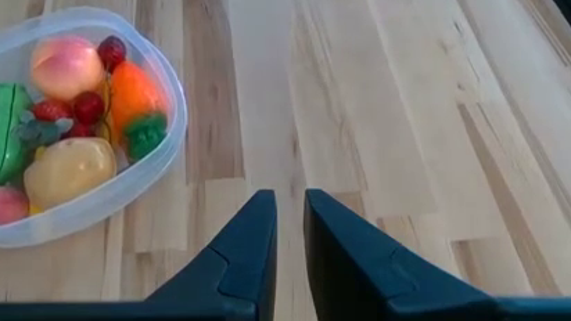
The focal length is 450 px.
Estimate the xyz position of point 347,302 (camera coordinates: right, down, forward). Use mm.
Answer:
(10, 23, 75)

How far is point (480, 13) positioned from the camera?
1.450 feet

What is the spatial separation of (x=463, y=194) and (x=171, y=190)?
212 millimetres

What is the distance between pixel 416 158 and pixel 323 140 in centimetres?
7.1

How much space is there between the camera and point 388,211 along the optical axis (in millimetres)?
327

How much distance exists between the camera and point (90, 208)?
10.73 inches

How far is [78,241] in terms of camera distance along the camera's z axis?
297mm

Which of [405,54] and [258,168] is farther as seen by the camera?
[405,54]

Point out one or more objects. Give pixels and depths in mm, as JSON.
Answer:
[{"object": "orange carrot", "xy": [135, 94], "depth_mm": 316}]

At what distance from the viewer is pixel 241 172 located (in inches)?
13.11

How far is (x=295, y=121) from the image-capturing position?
360mm

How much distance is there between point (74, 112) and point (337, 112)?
0.668 ft

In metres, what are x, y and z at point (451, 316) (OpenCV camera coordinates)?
(0.016, 0.015, 0.045)

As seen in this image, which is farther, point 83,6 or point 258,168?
point 83,6

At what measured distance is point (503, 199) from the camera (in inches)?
13.37

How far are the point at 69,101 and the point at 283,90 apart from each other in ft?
0.552

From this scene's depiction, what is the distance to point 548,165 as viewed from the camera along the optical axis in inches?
14.10

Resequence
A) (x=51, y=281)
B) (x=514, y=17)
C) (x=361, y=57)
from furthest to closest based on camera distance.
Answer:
(x=514, y=17) > (x=361, y=57) > (x=51, y=281)
